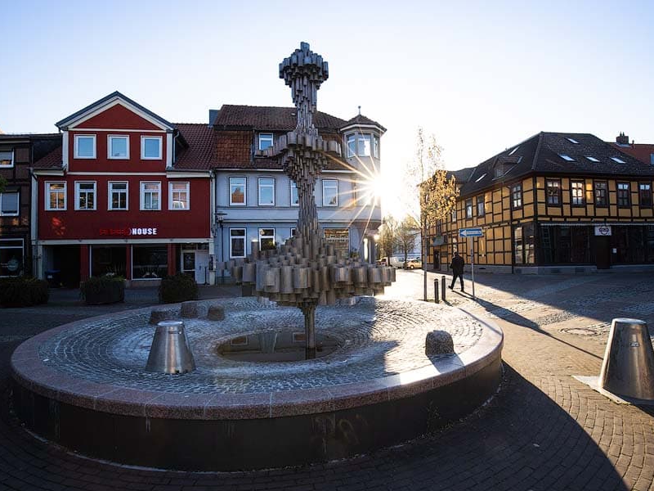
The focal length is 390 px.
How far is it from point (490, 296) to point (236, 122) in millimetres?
20176

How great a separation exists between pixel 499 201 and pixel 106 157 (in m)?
28.8

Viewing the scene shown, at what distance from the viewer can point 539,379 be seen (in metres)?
5.91

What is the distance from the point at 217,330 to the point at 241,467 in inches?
204

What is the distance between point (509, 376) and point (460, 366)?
211 centimetres

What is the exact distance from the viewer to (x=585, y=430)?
4165 mm

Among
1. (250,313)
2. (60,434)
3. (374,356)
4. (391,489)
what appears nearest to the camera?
(391,489)

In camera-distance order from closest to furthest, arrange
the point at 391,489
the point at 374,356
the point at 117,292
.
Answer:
the point at 391,489, the point at 374,356, the point at 117,292

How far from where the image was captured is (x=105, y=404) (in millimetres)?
3594

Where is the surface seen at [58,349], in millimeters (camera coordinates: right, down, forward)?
(-4228, 1640, 6116)

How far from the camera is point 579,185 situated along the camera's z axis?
28.3m

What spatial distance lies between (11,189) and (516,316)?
29854mm

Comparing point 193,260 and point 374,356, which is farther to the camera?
point 193,260

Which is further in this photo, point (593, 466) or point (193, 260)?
point (193, 260)

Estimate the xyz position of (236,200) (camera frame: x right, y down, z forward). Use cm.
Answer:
(-594, -293, 2562)

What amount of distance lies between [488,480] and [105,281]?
15.4 metres

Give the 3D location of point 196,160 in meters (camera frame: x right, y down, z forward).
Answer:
(-8.54, -5.54, 25.50)

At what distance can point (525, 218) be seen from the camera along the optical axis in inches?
1121

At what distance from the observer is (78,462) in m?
3.63

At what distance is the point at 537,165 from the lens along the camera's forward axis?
27.6 meters

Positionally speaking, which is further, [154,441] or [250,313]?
[250,313]

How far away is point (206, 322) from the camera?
9.24 metres

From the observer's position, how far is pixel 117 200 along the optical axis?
24.2 m
